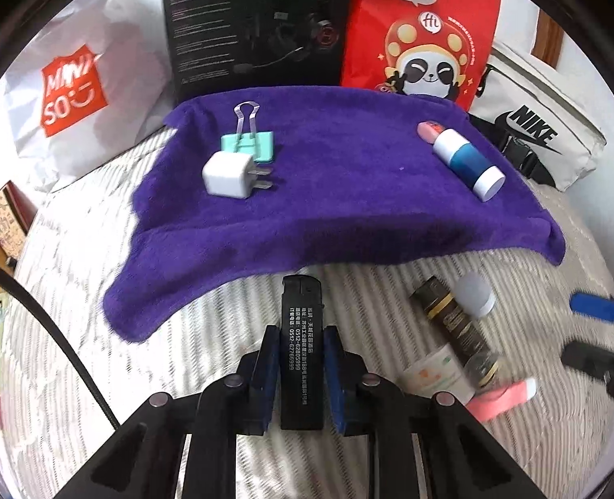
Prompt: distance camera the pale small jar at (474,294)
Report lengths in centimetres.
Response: About 12.2 centimetres from the camera.

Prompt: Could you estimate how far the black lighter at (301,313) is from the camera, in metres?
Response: About 0.119 metres from the camera.

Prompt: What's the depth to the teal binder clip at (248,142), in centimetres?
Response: I'd estimate 18.7 centimetres.

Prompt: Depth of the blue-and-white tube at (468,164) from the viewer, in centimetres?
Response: The camera is 18.8 centimetres from the blue-and-white tube at (468,164).

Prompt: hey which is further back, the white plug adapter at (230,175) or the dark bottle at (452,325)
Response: the white plug adapter

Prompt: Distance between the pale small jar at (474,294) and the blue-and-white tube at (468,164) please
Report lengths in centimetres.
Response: Best guess: 13.7 centimetres.

